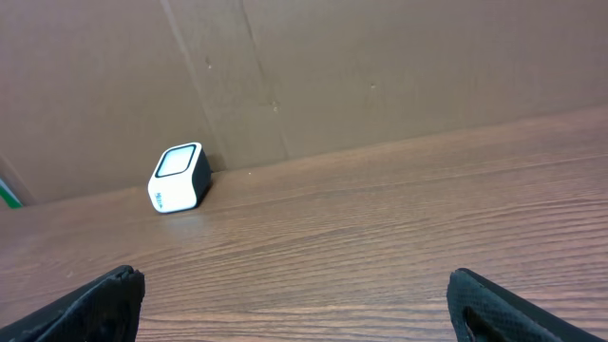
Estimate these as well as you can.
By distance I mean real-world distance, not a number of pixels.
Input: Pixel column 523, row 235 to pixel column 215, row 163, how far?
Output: I get 57.8 cm.
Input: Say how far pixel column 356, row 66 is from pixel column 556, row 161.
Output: Just about 33.3 cm.
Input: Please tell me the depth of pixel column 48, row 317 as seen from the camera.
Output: 6.3 cm from the camera.
